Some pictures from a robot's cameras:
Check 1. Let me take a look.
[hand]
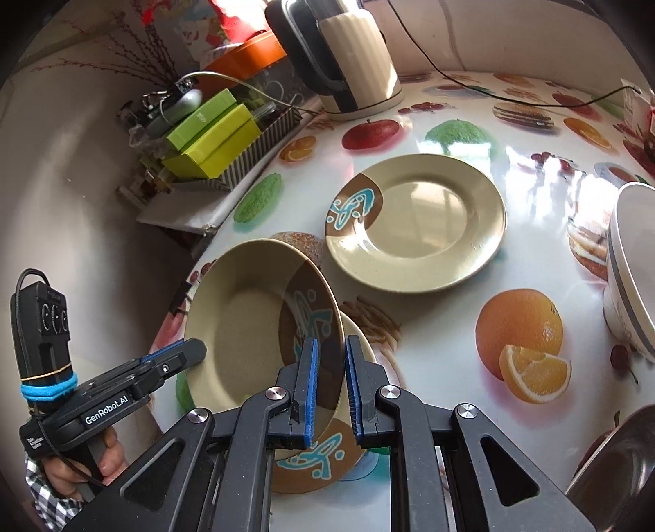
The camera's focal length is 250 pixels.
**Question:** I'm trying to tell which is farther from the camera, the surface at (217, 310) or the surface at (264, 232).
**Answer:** the surface at (264, 232)

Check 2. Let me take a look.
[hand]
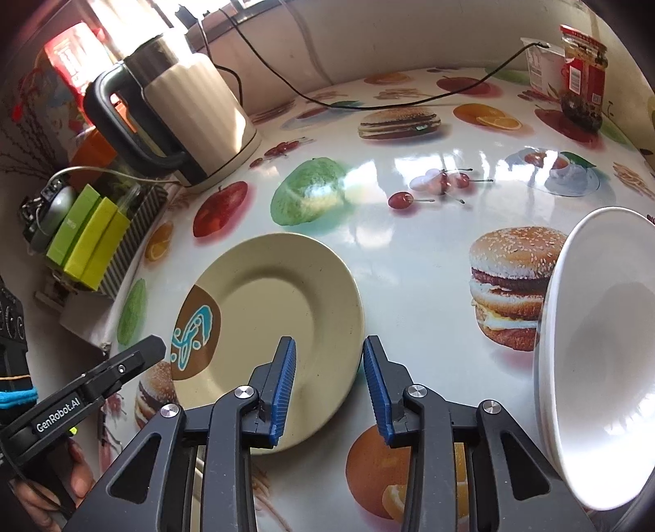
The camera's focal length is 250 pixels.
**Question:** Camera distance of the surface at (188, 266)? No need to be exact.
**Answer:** 238 mm

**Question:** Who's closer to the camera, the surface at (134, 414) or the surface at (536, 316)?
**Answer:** the surface at (536, 316)

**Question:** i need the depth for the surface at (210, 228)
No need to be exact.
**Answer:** 255 mm

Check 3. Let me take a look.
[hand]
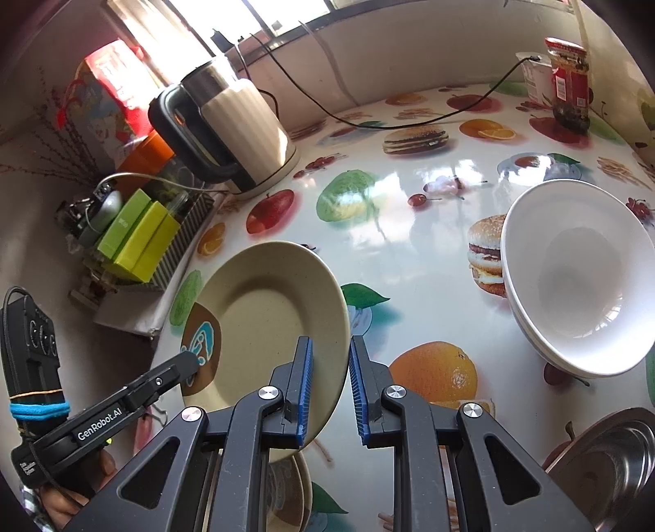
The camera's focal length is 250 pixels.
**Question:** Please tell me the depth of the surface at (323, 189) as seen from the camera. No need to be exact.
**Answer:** 312 mm

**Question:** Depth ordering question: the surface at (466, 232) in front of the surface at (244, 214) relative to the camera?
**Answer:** yes

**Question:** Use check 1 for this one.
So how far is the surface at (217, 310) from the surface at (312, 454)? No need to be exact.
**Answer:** 128 mm

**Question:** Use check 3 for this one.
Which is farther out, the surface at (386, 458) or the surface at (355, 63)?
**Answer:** the surface at (355, 63)

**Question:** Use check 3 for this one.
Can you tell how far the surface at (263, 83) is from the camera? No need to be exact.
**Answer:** 420 mm

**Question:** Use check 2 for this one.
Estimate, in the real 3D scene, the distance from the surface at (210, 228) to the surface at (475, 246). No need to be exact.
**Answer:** 255 mm

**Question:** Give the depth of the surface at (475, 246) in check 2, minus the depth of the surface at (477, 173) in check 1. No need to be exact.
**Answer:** -34 mm

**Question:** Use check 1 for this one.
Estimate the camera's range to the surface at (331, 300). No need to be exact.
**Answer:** 127 mm

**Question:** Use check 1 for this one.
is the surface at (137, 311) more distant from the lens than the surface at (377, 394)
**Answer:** yes

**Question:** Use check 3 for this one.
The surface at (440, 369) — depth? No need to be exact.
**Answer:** 146 mm

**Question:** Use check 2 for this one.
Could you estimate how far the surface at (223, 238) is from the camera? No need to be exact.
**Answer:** 235 mm

